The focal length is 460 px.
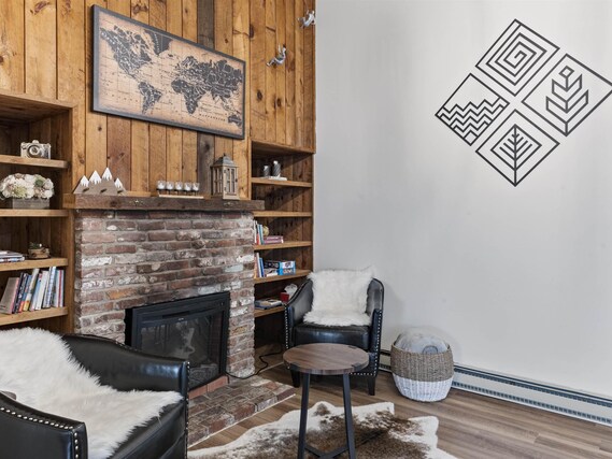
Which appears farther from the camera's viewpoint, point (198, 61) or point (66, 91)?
point (198, 61)

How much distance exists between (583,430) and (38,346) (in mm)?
3041

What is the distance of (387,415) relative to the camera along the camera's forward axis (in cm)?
293

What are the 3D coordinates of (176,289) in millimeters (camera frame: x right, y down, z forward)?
(-852, 397, 3029)

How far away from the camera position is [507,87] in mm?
3308

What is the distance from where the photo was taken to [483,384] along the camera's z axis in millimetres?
3372

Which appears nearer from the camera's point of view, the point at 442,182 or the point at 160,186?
the point at 160,186

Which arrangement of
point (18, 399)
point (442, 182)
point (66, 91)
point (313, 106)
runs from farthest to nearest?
1. point (313, 106)
2. point (442, 182)
3. point (66, 91)
4. point (18, 399)

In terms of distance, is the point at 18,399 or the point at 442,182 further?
the point at 442,182

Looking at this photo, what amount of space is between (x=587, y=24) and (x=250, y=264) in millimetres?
2784

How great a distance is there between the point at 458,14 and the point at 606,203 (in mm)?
1716

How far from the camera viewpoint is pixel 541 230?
10.4ft

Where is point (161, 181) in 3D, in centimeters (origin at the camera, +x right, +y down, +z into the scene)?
(-94, -32, 300)

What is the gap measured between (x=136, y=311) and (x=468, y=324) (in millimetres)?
2350

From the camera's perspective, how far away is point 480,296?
3.42 m

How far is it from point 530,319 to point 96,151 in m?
3.02

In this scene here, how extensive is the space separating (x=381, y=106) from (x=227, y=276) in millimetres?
1911

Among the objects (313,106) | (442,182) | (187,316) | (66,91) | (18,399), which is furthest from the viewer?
(313,106)

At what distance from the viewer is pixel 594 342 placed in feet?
9.79

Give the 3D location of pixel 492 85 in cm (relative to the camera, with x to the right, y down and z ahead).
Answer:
(133, -104, 337)

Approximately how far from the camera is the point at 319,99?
4.37 meters

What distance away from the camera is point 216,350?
3.25 m

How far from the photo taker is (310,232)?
4.42 meters
